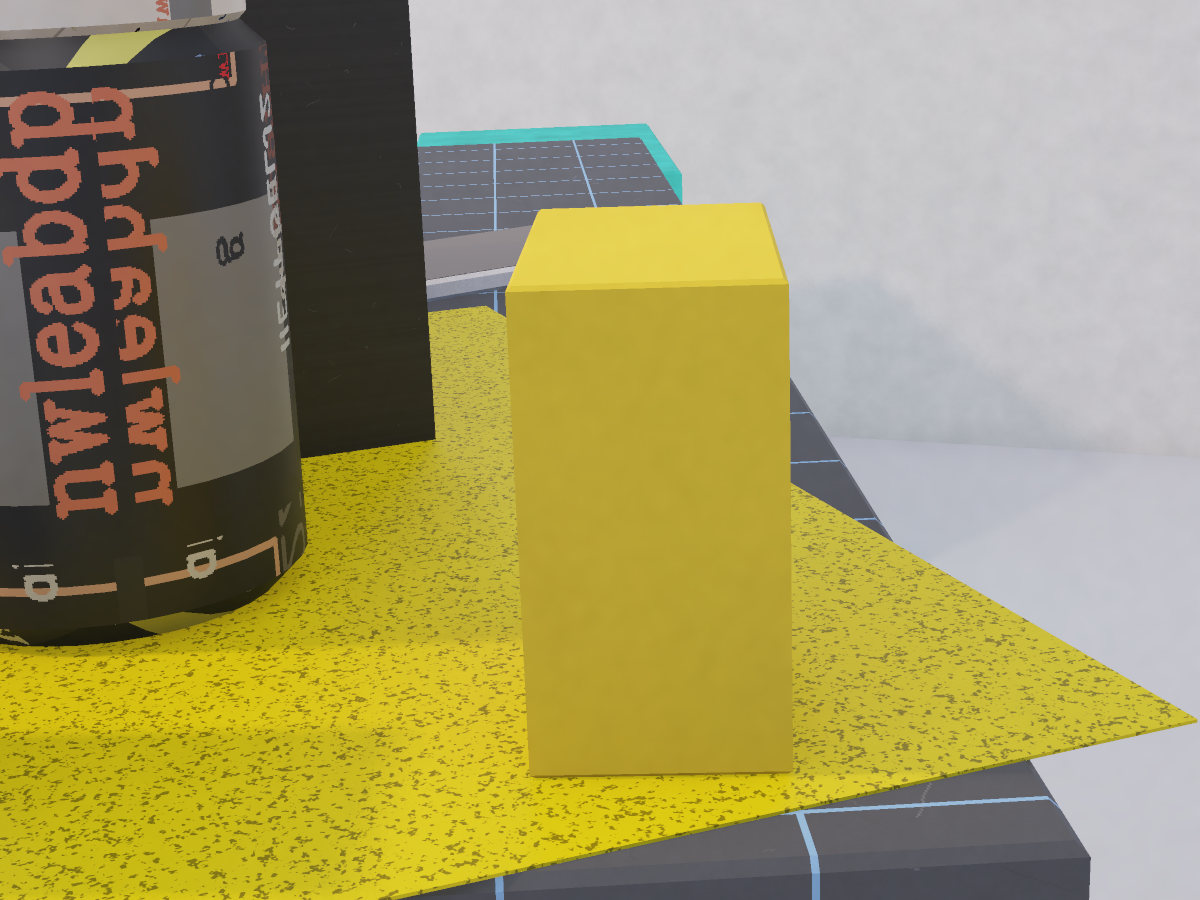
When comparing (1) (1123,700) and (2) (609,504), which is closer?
(2) (609,504)

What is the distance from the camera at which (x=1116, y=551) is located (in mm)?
3094

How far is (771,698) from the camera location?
1.025ft

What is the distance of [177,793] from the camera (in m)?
0.318

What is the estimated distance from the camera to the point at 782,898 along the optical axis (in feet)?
0.954

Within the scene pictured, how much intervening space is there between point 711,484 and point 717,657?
3.0 cm

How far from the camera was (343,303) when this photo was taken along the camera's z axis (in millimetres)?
503

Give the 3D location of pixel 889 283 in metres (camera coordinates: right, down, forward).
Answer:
(0.561, -0.323, 3.679)

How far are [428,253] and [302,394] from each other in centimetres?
26.2

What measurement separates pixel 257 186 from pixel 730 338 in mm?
131

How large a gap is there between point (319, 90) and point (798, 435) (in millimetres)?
156

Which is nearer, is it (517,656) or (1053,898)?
(1053,898)

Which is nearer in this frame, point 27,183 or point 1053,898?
point 1053,898

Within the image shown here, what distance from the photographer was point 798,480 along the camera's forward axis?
47.6 cm

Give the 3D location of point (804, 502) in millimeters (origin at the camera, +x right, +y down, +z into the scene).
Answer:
(49, 13, 457)

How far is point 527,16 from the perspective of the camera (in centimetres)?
376.9

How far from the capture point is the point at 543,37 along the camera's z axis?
3.771 meters

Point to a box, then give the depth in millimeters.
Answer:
(653, 490), 303 millimeters
